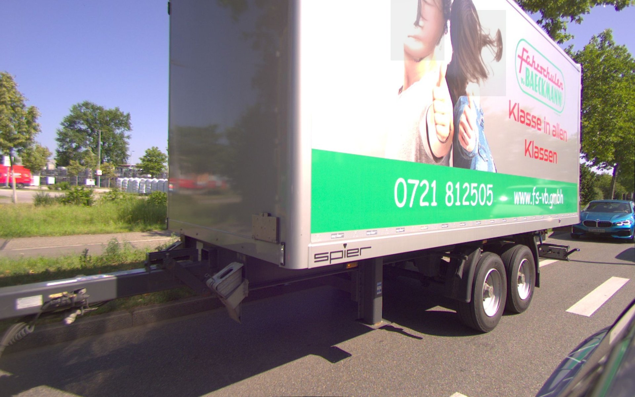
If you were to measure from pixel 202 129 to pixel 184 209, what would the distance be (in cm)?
93

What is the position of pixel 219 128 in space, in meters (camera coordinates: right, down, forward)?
(-0.80, -0.55, 2.82)

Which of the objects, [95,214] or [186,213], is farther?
[95,214]

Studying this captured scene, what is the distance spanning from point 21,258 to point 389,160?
23.4 ft

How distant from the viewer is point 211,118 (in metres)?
2.97

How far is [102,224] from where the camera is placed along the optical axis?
1087 cm

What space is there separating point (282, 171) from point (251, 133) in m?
0.52

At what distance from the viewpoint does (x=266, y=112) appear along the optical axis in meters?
2.23

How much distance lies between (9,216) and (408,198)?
39.6 ft

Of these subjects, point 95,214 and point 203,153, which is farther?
point 95,214

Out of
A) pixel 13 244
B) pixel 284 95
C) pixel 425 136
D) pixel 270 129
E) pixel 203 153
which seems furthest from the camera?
pixel 13 244

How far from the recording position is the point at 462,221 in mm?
2976

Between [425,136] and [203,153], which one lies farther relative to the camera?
[203,153]

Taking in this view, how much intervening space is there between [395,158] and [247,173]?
3.58 ft

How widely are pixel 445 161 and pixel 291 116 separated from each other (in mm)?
1550

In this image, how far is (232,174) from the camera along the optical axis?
2586 millimetres

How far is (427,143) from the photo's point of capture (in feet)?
8.82

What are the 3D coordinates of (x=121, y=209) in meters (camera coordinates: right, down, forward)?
(-7.24, 0.55, 12.43)

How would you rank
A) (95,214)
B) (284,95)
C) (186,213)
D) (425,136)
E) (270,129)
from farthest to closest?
(95,214) > (186,213) > (425,136) > (270,129) > (284,95)

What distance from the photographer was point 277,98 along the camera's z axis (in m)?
2.09

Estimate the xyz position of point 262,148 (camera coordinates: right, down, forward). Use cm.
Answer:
(-35, -31, 227)

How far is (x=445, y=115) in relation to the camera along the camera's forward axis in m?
2.84

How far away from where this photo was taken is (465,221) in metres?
3.01
